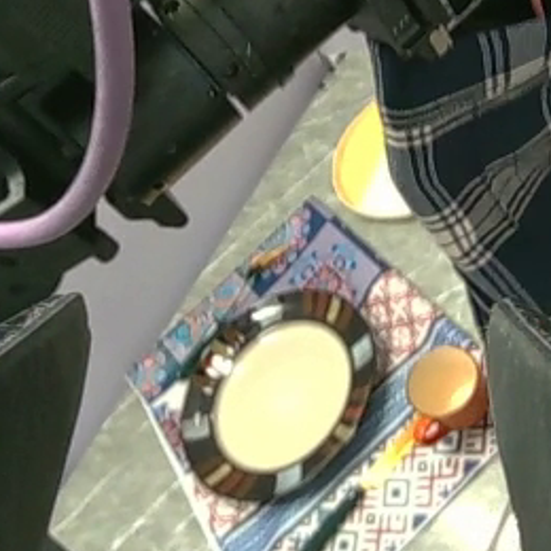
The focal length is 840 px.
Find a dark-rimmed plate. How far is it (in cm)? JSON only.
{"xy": [221, 473], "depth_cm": 79.5}
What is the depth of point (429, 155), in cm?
35.5
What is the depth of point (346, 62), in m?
1.13
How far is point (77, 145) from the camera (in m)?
0.28
